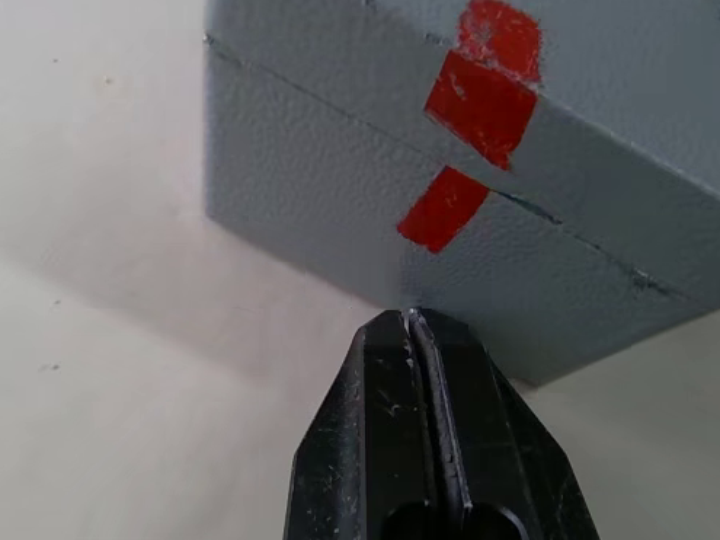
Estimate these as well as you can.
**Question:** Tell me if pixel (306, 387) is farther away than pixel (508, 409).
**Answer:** Yes.

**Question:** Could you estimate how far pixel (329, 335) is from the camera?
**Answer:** Around 10.2 centimeters.

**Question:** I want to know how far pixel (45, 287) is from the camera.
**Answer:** Around 9.5 centimeters.

